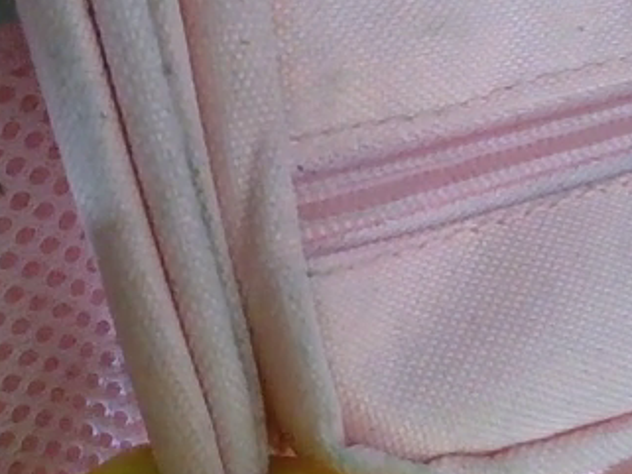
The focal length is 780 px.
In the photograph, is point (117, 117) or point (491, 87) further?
point (491, 87)

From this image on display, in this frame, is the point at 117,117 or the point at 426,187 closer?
the point at 117,117

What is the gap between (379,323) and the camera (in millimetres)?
91

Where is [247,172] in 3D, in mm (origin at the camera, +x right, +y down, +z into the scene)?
(-7, -7, 79)

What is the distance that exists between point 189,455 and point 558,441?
50mm

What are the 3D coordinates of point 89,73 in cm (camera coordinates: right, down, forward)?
(-2.0, -1.5, 6.6)

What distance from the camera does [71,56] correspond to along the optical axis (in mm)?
65

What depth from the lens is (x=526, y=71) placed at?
98 millimetres

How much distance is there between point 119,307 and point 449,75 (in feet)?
0.156

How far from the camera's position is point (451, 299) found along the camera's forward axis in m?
0.095

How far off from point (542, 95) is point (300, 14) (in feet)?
0.114

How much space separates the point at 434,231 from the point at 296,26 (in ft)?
0.095

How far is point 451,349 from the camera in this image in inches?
3.77

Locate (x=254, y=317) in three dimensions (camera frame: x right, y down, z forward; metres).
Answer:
(-0.007, 0.009, 0.084)

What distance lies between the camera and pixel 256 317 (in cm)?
8.4

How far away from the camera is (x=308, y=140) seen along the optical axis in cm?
8.4

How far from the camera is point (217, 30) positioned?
0.247 feet

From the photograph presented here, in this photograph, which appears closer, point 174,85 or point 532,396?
point 174,85

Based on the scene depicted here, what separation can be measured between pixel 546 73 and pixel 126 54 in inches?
2.19

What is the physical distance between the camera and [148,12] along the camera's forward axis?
6.8cm

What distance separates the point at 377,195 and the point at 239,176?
1.8 centimetres
